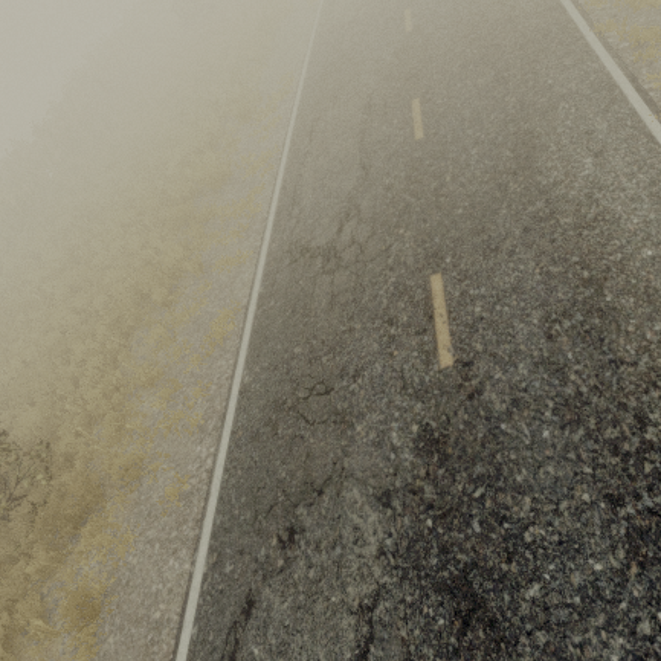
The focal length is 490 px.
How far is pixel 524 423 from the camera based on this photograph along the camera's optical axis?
526 centimetres

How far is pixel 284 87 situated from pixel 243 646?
16.1m

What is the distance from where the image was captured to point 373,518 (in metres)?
5.46

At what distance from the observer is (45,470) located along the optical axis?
9280 mm

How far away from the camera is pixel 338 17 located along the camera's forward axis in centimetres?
1811

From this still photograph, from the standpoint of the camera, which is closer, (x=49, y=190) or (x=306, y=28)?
(x=306, y=28)

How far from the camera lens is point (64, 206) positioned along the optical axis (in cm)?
1904

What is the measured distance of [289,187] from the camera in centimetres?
1184

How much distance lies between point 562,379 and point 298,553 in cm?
370

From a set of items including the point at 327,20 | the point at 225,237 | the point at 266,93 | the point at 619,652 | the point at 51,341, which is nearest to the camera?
the point at 619,652

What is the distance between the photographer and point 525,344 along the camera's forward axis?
590 cm

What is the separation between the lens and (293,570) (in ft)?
18.3

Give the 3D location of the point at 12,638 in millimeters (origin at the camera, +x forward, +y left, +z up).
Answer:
(7517, 4767, -4687)

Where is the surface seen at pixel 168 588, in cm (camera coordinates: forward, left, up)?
(658, 216, -350)

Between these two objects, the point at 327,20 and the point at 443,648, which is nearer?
the point at 443,648

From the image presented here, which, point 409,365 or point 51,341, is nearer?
point 409,365

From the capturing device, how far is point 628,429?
4703 millimetres

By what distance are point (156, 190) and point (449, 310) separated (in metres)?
12.4

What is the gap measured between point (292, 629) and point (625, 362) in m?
4.68

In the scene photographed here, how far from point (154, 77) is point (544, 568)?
29.6 meters

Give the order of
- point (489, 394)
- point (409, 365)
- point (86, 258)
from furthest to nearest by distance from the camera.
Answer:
point (86, 258) > point (409, 365) > point (489, 394)

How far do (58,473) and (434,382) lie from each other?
7821 mm
